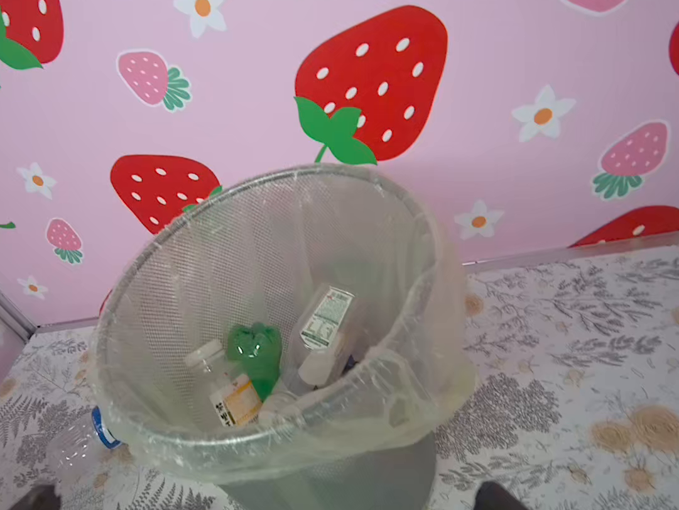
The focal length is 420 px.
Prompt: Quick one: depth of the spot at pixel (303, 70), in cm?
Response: It's 51.8 cm away.

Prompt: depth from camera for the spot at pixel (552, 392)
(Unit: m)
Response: About 0.503 m from the camera.

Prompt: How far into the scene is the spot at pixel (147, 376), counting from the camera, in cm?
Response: The camera is 32.2 cm from the spot at pixel (147, 376).

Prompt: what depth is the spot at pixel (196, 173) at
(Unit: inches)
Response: Approximately 23.9 in.

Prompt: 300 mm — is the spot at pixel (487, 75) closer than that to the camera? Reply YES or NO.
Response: NO

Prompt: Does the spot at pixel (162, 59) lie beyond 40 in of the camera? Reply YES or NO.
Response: NO

